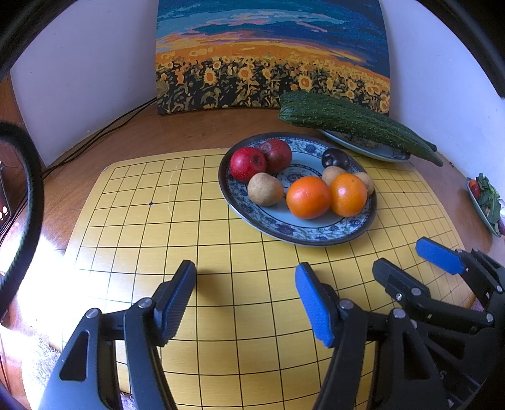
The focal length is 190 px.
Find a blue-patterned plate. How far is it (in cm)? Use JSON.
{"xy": [328, 229], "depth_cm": 13.8}
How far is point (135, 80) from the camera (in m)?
0.292
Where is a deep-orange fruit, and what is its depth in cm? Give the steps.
Position in the image: (307, 197)
Edges: (302, 177), (314, 218)
Span in pixels = sqrt((314 - 302)^2 + (218 - 177)^2) = 43 px
Physical span: about 3.0 cm
Distance from the camera = focal length * physical span / span in pixels = 190 * 3.0 / 43 = 13.3 cm
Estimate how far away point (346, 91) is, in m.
0.286
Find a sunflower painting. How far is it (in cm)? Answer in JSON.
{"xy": [225, 53], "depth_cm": 25.1}
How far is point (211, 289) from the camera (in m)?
0.116
